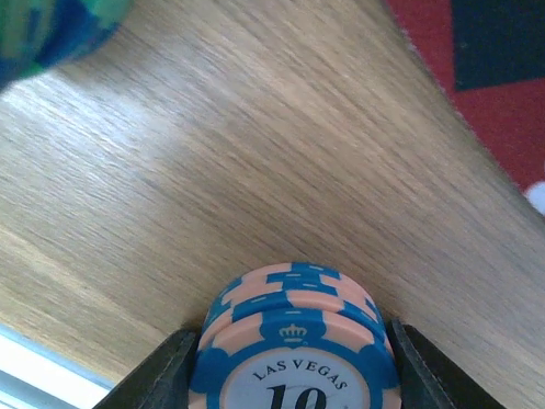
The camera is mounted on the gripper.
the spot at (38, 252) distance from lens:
8.8 centimetres
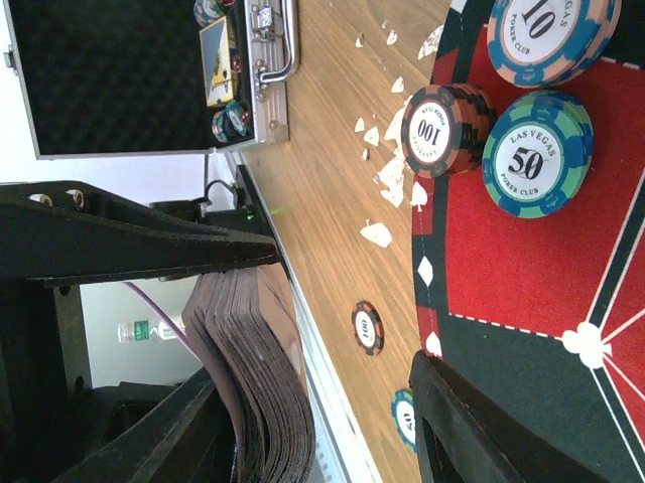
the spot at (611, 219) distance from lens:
12.9 centimetres
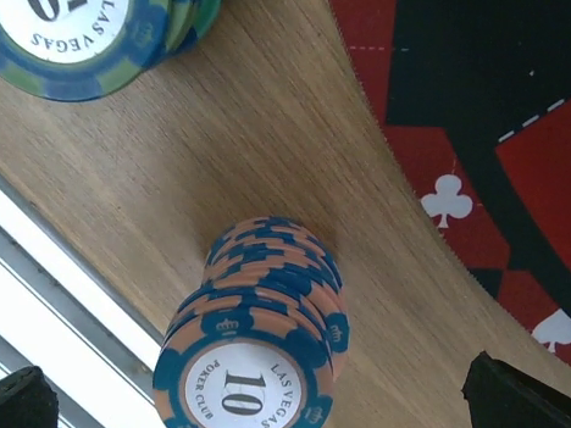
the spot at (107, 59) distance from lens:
8.8 centimetres
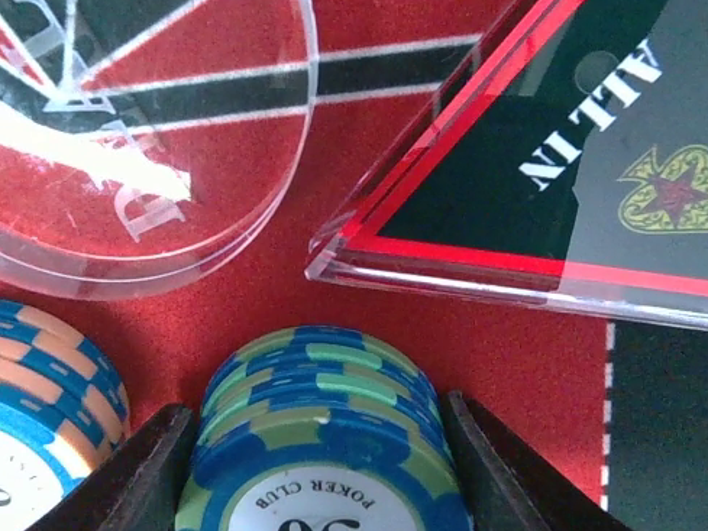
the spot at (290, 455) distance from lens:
7.1 centimetres
